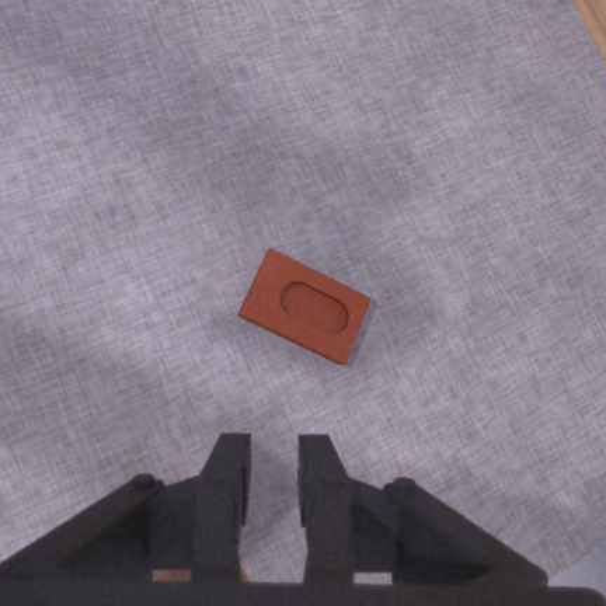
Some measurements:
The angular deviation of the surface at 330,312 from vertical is 90 degrees.
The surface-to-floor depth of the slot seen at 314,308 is 0.5cm.
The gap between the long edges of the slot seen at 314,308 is 2.0cm.
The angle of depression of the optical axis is 73 degrees.
